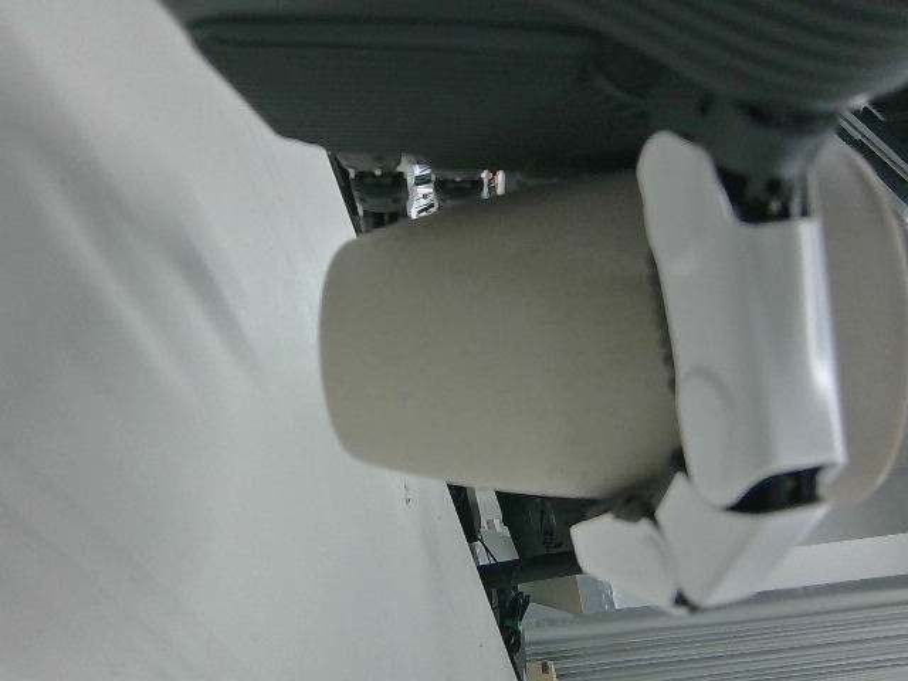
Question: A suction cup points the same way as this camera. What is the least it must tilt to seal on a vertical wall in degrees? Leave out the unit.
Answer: 8

